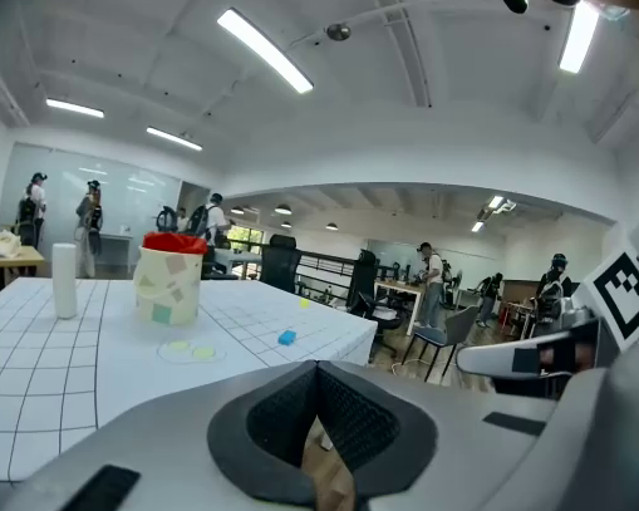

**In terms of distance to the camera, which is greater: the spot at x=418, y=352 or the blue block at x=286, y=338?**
The spot at x=418, y=352

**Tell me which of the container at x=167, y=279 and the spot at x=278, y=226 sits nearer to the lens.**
The container at x=167, y=279

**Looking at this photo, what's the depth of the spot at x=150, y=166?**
About 134.5 in

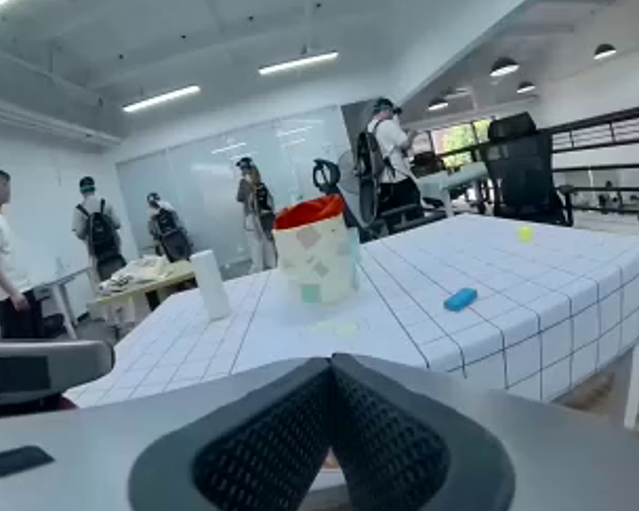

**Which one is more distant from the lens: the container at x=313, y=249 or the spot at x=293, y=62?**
The spot at x=293, y=62

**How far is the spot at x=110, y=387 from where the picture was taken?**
About 21.8 in

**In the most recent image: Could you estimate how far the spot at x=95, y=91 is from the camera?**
About 174.0 in

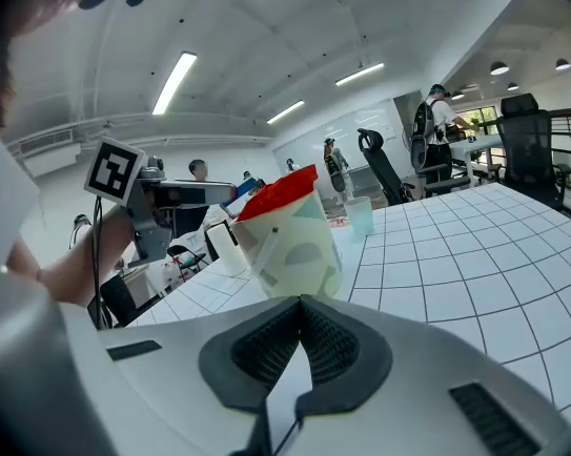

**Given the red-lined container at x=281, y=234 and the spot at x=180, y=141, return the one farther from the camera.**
The spot at x=180, y=141

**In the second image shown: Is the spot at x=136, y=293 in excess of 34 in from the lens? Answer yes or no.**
Yes

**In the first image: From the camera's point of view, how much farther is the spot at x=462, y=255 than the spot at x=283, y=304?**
About 160.5 in

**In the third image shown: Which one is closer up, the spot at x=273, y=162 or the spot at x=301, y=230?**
The spot at x=301, y=230

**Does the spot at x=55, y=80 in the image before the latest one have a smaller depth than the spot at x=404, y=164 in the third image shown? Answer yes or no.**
Yes

